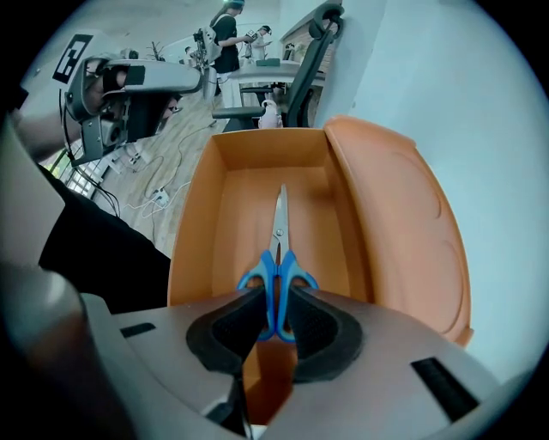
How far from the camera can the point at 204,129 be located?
165.2 cm

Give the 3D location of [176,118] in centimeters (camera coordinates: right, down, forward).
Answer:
(-214.2, -225.1, 194.1)

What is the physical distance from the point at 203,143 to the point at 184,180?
679mm

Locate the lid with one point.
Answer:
(403, 224)

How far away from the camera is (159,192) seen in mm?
1096

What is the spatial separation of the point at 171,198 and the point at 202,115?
200.3 cm

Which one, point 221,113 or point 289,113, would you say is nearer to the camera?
point 221,113

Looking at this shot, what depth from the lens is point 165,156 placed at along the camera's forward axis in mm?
1402

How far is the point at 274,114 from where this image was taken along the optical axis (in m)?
0.657

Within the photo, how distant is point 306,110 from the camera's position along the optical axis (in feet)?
1.993

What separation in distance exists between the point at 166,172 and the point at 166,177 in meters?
0.104

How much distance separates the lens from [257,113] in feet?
1.581

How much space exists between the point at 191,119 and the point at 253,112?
2.545 metres

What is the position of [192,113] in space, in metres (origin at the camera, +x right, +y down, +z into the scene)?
(-1.752, -2.314, 1.985)

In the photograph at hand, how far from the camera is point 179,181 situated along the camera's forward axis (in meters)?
1.210

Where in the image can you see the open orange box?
(192, 249)

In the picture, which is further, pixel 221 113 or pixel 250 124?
pixel 250 124

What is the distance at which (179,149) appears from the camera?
1.448 meters
